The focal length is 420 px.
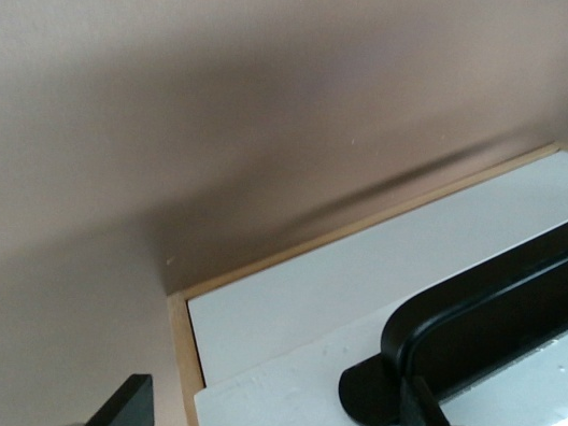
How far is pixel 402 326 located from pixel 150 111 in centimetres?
17.5

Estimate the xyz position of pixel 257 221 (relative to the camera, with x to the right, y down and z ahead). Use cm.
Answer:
(-1.8, 0.6, 28.9)

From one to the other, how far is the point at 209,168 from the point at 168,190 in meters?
0.03

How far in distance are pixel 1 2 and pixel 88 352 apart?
0.21 metres

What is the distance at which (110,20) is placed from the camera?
21.3 centimetres

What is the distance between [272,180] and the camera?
28.0cm

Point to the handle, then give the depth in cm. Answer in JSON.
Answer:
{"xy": [515, 299], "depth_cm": 16.8}

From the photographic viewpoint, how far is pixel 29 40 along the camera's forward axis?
0.20 m

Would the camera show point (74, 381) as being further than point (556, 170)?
No

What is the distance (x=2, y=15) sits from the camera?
0.20 m

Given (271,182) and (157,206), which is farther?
(271,182)

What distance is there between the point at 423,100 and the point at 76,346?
0.29 meters

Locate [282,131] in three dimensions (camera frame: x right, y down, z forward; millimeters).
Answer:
(-1, -51, 268)

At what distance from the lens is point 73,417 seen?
0.994ft

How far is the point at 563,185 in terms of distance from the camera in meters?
0.30

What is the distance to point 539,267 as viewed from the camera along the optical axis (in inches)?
6.49

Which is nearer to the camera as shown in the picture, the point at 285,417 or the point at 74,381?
the point at 285,417

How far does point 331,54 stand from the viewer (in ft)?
0.84
